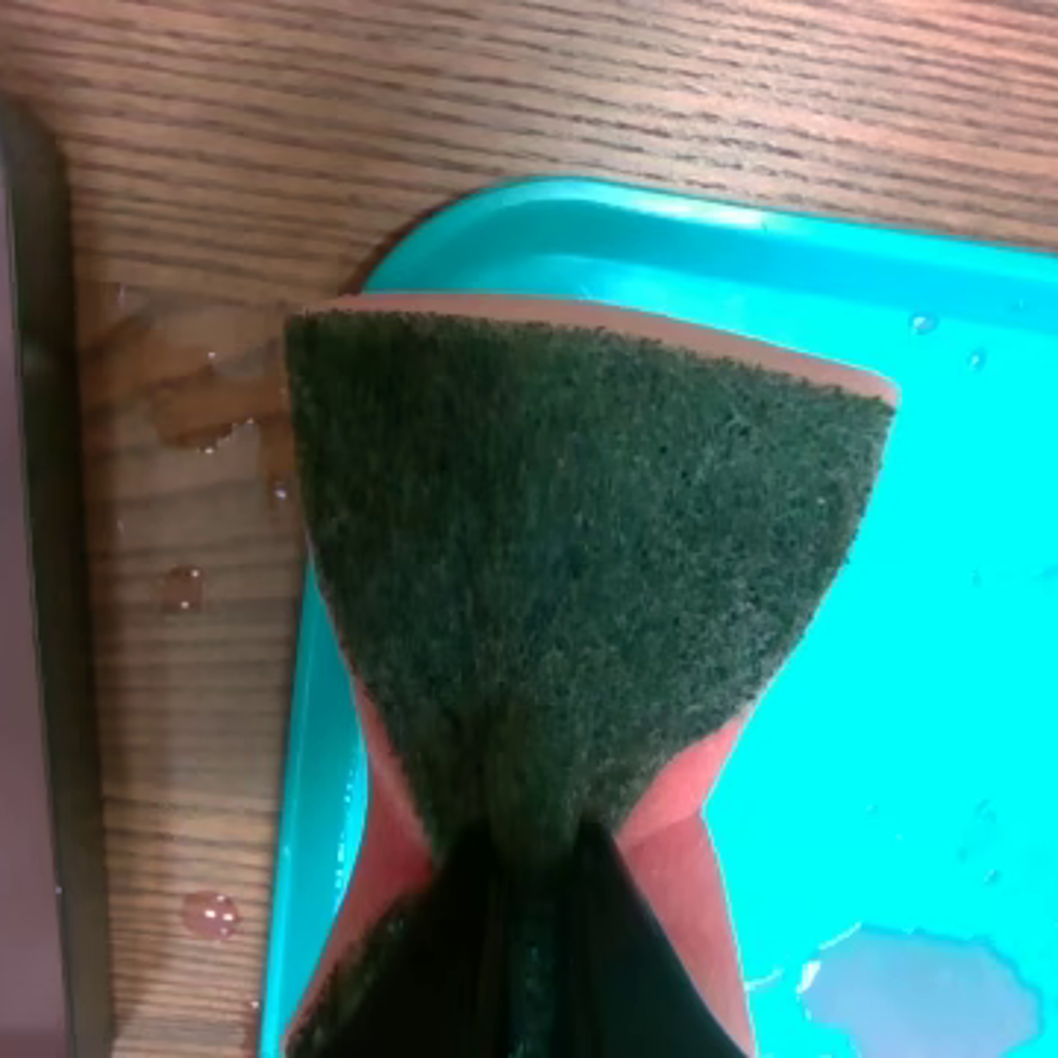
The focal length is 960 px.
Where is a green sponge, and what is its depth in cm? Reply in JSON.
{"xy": [589, 486], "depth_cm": 8.5}
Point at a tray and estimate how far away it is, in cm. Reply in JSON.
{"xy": [1044, 865], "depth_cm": 25.7}
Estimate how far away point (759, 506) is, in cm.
8.8
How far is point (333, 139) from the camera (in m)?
0.195
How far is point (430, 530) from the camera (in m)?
0.087
